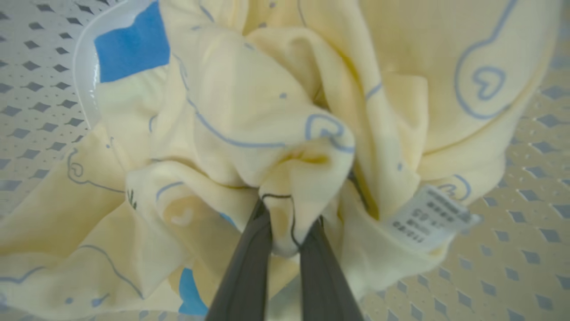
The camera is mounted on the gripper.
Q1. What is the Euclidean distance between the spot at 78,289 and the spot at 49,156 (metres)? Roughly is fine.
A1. around 0.08 m

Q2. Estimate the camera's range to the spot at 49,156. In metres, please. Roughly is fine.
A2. around 0.12 m

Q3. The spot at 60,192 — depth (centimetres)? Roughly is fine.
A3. around 12 cm

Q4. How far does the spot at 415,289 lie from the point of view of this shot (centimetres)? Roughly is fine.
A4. around 13 cm

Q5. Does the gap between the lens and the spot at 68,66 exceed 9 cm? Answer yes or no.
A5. yes

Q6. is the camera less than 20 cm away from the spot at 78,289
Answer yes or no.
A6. yes

